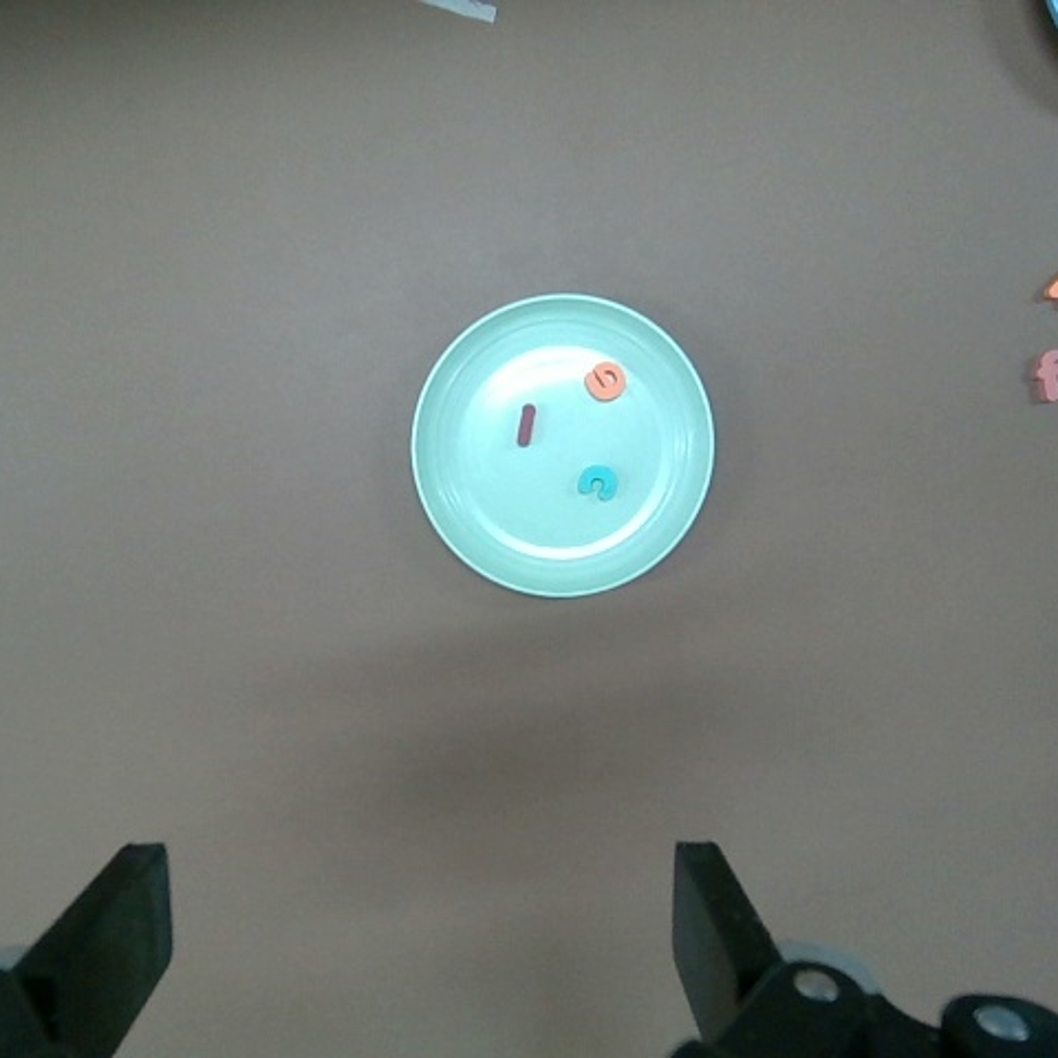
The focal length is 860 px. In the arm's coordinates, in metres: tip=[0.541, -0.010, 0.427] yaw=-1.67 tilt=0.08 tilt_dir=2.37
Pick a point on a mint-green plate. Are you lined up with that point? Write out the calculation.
Mint-green plate: pixel (532, 516)
Going straight down, the gripper lands at: (495, 536)
Error right in the picture ≈ 0.025 m
Error up in the picture ≈ 0.013 m
Picture right, in the arm's axes = (cos(yaw), sin(yaw)) = (cos(-1.67), sin(-1.67)) = (-0.099, -0.995)
Picture up, in the arm's axes = (-sin(yaw), cos(yaw)) = (0.995, -0.099)
Move = error right * picture right + error up * picture up = 0.025 * (-0.099, -0.995) + 0.013 * (0.995, -0.099) = (0.010, -0.026) m
Target = tip + move = (0.541, -0.010) + (0.010, -0.026) = (0.551, -0.036) m
Length of the move = sqrt(0.010^2 + (-0.026)^2) = 0.028 m
Lined up (within 0.02 m)? 0.028 >= 0.02, so no
